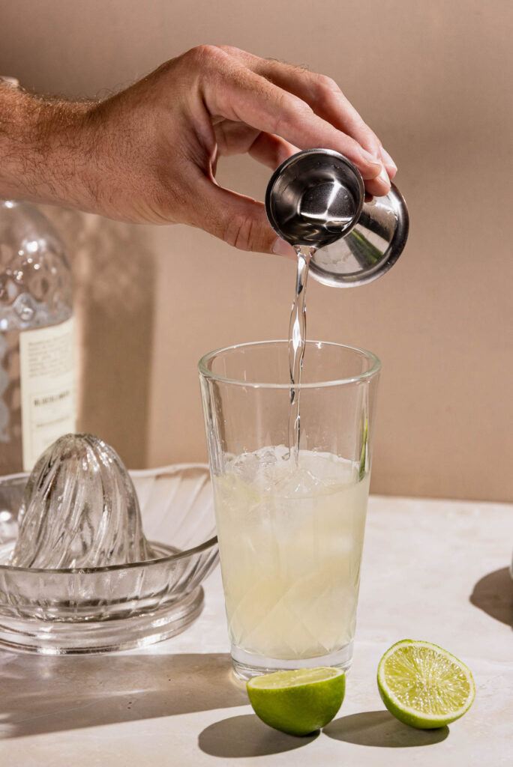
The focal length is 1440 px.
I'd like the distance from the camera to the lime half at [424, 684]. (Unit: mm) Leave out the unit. 661
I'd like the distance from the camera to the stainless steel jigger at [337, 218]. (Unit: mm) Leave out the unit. 696
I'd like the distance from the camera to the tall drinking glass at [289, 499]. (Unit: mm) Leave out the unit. 658
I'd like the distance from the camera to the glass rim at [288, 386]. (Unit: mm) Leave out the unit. 655
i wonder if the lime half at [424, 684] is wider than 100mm no
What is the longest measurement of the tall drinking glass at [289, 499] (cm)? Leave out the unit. 15.3
